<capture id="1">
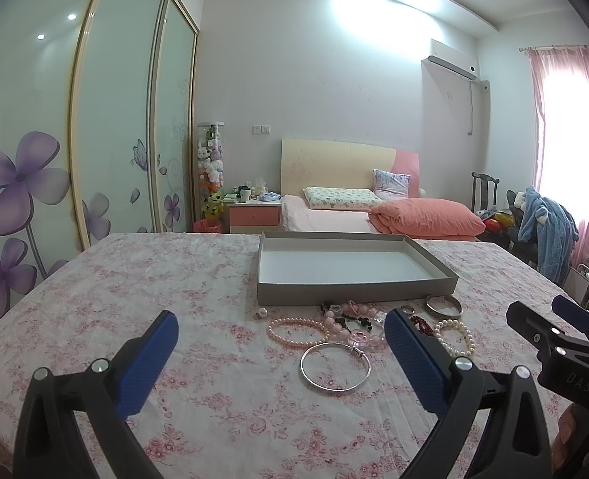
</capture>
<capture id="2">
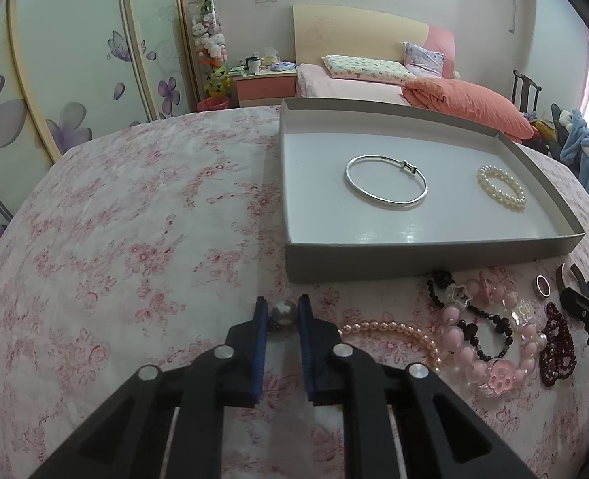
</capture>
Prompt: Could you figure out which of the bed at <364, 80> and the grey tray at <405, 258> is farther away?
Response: Looks like the bed.

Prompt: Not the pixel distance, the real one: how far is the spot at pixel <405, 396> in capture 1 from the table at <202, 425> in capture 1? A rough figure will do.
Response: I'd say 19 cm.

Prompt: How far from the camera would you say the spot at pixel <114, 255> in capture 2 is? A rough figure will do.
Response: Around 15 cm.

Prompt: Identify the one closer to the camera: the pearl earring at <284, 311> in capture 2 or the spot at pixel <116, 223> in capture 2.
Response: The pearl earring at <284, 311> in capture 2, by the look of it.

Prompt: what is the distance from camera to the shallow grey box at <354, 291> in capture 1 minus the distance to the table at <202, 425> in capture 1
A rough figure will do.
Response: About 17 cm further away.

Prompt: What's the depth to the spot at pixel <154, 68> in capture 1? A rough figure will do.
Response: Looks like 115 cm.

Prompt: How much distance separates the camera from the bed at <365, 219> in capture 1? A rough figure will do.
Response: Maybe 186 cm.

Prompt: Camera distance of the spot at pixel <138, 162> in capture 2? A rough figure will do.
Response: It's roughly 23 cm from the lens.

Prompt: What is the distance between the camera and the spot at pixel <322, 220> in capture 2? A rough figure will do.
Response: About 17 cm.

